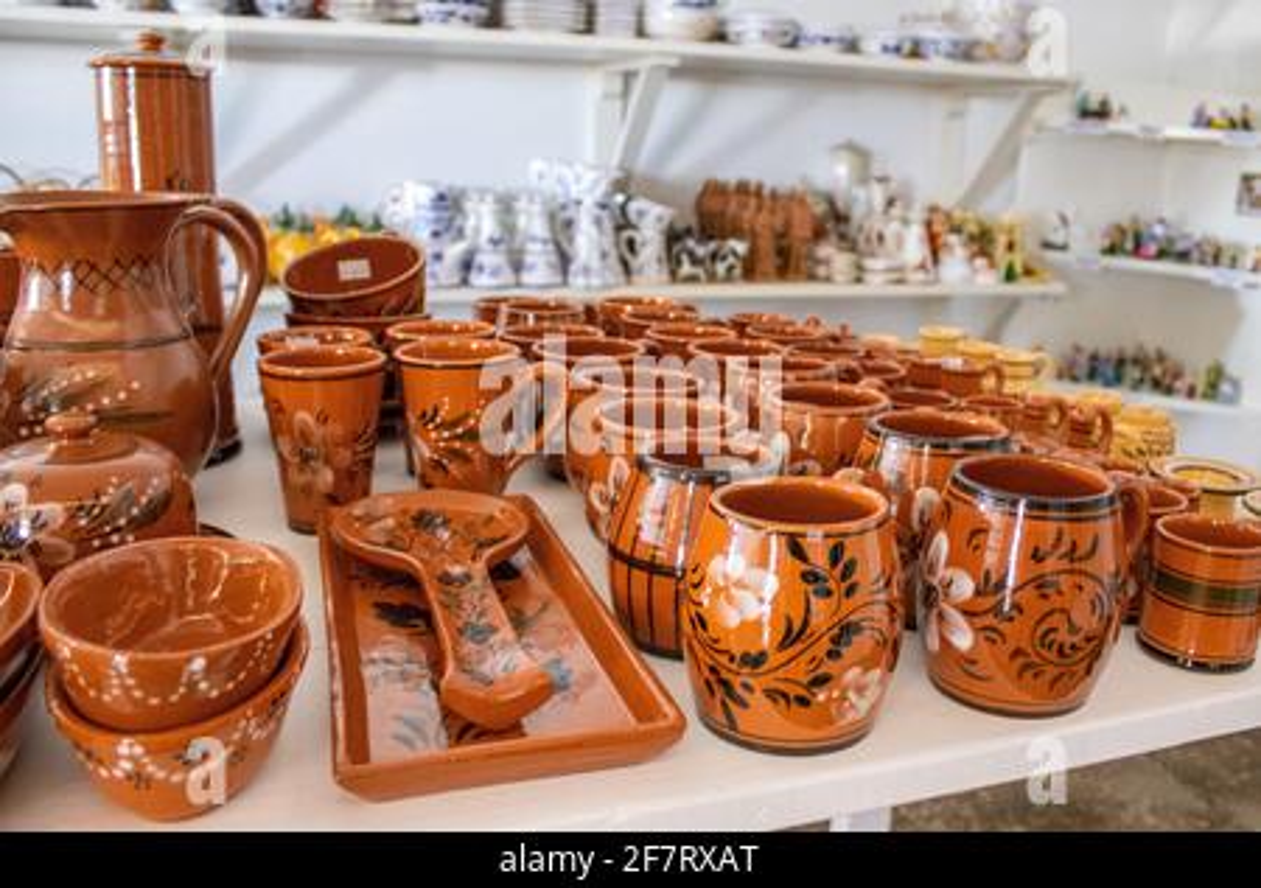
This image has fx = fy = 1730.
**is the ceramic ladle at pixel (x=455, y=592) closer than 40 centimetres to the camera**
no

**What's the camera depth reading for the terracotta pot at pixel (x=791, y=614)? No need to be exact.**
71 centimetres

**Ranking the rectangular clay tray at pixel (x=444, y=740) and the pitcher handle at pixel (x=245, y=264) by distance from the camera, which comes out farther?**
the pitcher handle

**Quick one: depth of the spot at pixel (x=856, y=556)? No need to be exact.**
71 centimetres

